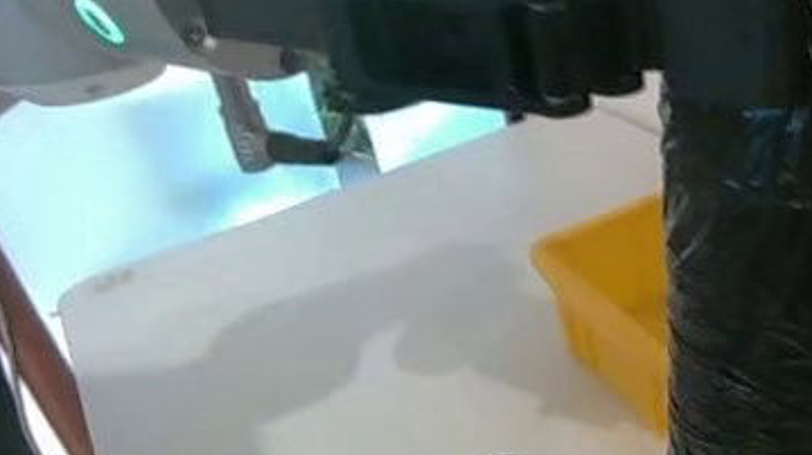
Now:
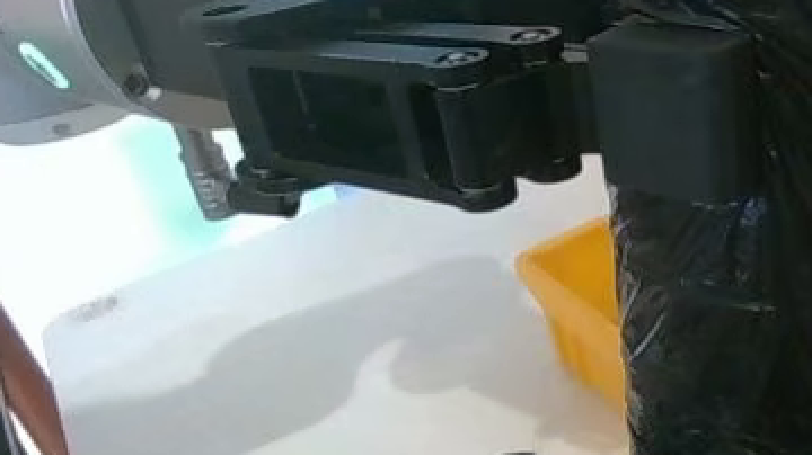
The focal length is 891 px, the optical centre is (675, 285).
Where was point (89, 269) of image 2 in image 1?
[91, 241]
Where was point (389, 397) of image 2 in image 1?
[393, 376]
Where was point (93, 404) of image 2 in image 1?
[106, 373]
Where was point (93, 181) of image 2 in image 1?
[99, 154]
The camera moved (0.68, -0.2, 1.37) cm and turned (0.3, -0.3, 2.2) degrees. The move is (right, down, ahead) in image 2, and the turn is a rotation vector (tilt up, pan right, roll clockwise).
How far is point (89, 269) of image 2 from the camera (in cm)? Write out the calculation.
In image 1: (91, 241)
Lens distortion: too large to triangulate
Depth ≈ 181.1 cm
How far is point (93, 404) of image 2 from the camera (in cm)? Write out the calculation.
In image 1: (106, 373)
Lens distortion: too large to triangulate
Depth ≈ 58.8 cm
